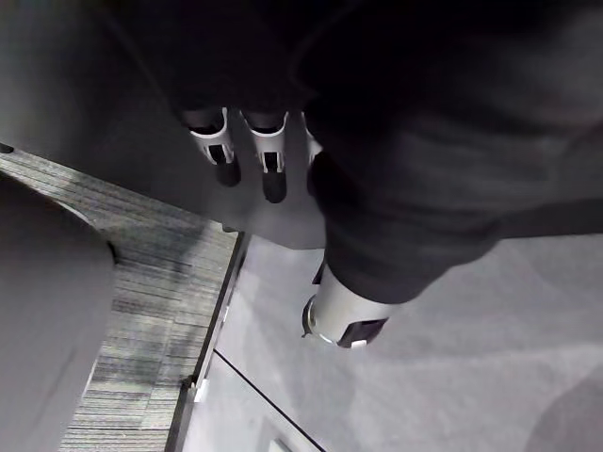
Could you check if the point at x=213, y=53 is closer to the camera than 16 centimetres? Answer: Yes.
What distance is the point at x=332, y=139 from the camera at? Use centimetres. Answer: About 7 centimetres.
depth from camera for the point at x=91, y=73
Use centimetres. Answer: About 16 centimetres.
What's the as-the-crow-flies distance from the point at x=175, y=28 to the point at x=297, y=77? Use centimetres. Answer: About 3 centimetres.
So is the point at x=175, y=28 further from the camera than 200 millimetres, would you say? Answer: No.
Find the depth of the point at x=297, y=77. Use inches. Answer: About 3 inches.
